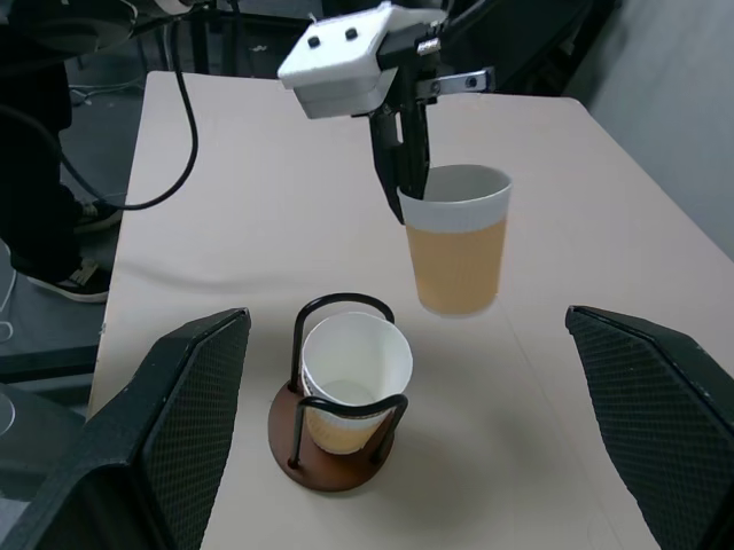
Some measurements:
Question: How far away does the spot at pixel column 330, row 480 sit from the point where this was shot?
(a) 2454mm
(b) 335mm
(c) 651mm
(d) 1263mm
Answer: (b)

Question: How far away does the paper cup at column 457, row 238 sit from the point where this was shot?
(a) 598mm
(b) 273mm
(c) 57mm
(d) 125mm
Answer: (b)

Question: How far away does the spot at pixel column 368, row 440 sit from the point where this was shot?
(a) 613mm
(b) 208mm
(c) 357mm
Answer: (c)

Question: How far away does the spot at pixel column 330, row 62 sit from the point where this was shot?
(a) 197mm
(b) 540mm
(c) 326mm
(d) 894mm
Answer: (a)

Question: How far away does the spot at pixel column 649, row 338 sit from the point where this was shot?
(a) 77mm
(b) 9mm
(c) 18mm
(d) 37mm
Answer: (a)

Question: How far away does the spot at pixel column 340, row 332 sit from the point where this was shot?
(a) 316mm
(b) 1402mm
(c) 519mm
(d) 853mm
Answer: (a)

